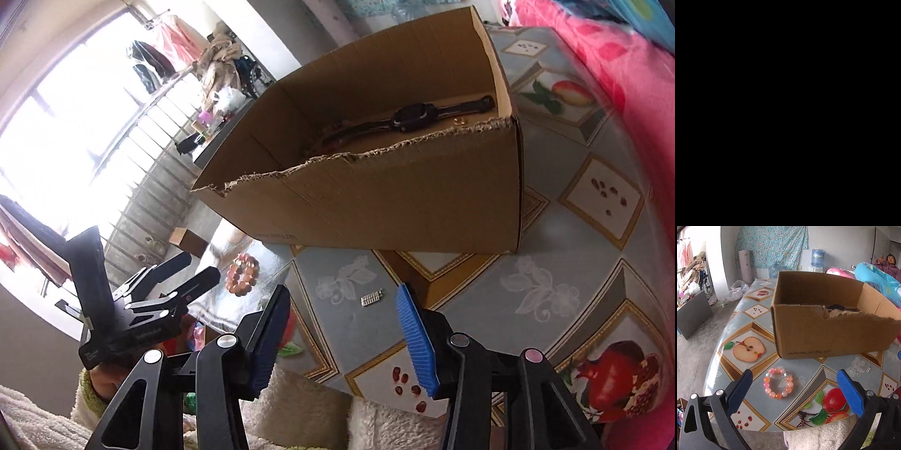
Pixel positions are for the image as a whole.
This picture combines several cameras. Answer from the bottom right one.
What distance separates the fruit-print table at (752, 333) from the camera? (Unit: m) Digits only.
0.245
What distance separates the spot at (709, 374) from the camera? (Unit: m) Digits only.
0.165
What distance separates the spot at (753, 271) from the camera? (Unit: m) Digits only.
1.726
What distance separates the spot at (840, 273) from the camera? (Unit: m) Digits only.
0.677
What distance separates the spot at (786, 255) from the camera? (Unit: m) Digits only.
1.563
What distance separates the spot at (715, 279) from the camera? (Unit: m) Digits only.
1.213
